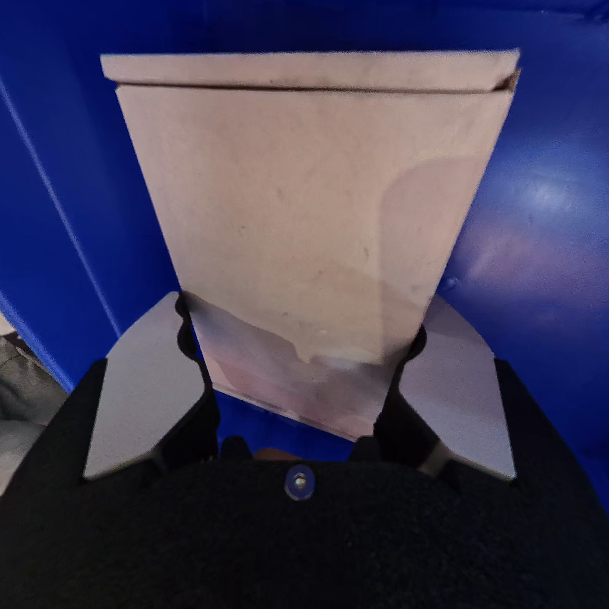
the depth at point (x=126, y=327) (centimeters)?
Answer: 12.0 centimeters.
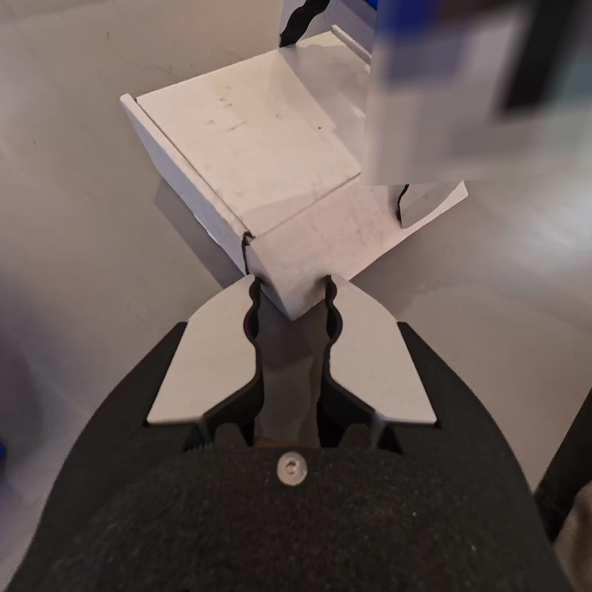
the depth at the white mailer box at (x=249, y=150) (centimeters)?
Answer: 13.1 centimeters.
